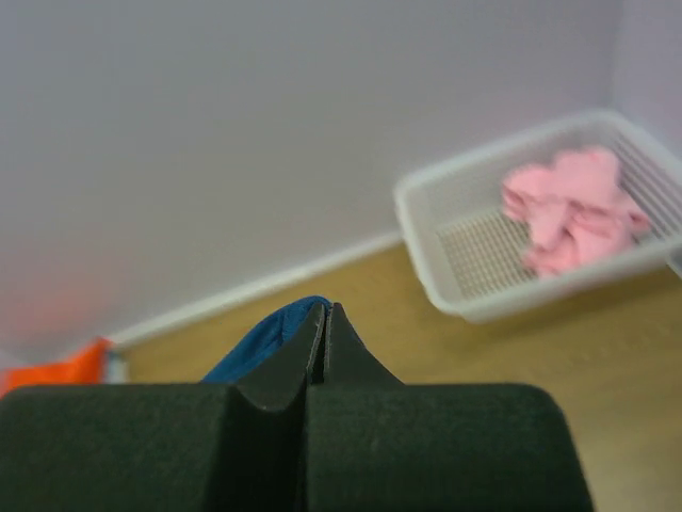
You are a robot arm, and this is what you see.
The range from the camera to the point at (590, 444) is 45.7 cm.
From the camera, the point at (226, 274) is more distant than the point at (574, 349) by 25.7 cm.
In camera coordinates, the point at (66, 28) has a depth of 44.2 cm.
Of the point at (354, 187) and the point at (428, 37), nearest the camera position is the point at (428, 37).
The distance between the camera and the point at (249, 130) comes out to 56.7 cm.
